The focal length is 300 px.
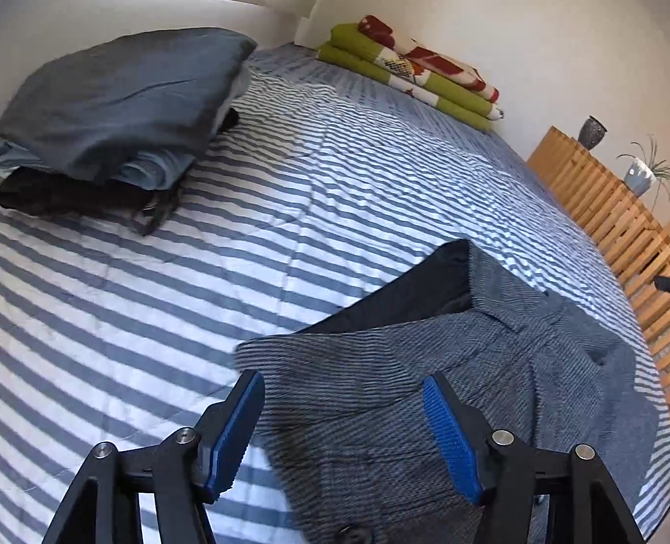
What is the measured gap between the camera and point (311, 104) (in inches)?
24.43

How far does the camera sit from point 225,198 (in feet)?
0.994

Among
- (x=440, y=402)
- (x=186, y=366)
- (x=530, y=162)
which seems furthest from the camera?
(x=530, y=162)

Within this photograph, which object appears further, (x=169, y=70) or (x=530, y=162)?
(x=530, y=162)

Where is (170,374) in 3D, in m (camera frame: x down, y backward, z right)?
(0.065, -0.170, -0.108)

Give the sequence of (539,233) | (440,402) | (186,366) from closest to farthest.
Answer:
(440,402), (186,366), (539,233)

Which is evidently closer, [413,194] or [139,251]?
[139,251]

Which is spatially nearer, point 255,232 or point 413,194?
point 255,232

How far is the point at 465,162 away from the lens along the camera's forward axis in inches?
29.06

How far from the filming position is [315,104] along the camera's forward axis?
0.636 metres

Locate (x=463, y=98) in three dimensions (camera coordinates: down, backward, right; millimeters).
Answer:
(-942, -1335, 676)

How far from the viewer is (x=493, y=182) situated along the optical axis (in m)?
0.715

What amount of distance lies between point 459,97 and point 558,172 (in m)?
0.660

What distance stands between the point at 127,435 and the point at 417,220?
40.0 cm

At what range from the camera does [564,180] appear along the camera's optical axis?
3.868 ft

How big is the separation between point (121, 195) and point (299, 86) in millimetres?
646

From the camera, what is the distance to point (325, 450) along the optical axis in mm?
147

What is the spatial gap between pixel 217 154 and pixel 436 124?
95.5cm

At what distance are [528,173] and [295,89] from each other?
3.916 feet

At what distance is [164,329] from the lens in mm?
189

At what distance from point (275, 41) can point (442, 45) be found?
3.393 ft

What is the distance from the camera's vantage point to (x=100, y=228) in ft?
0.719

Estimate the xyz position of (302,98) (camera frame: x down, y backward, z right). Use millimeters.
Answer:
(-418, -645, -78)
